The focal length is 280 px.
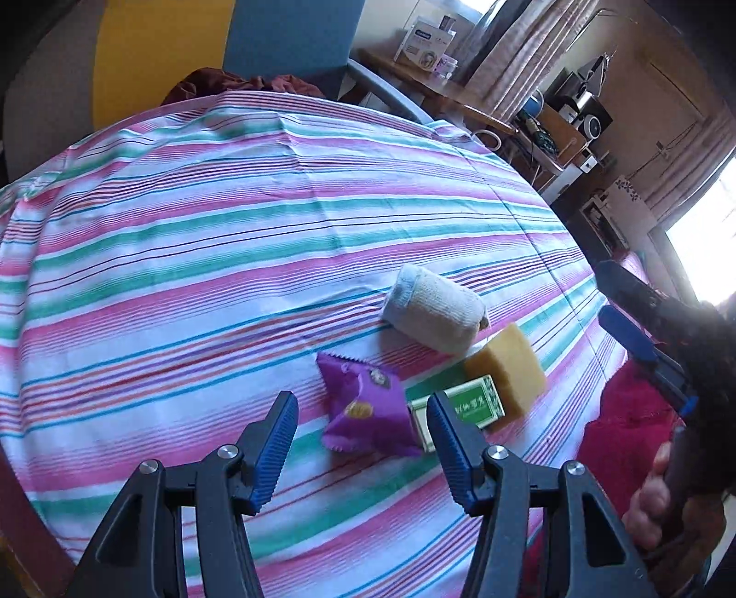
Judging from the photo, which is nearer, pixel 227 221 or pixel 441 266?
pixel 227 221

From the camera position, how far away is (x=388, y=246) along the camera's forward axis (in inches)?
9.74

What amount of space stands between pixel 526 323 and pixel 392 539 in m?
0.256

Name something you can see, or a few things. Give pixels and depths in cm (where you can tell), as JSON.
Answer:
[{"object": "striped cloth", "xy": [184, 258], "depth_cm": 17.2}, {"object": "purple snack packet", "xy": [368, 410], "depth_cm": 13.7}, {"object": "green box", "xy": [460, 410]}, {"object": "yellow sponge", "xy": [508, 368], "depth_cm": 18.5}, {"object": "rolled sock", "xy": [435, 311], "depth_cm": 18.2}]

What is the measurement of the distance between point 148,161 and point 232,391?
0.249m

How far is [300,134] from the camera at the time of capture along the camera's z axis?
0.926 feet

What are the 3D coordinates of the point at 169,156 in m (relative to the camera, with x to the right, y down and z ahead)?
(-0.196, -0.168, 0.202)

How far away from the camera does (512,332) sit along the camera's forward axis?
0.692 feet

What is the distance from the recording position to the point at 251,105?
10.52 inches

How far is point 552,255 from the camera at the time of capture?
397 mm

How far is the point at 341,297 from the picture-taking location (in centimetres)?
20.6

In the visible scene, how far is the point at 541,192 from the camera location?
165.2 centimetres

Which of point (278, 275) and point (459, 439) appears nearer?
point (459, 439)

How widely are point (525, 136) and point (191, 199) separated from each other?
173.0 centimetres

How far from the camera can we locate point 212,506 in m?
0.052

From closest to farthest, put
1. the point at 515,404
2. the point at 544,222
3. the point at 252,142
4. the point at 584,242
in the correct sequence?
the point at 515,404 < the point at 252,142 < the point at 544,222 < the point at 584,242

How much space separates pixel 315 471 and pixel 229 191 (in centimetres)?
23.0

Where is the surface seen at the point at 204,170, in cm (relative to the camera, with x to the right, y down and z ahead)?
(-15.0, -14.4, 21.3)
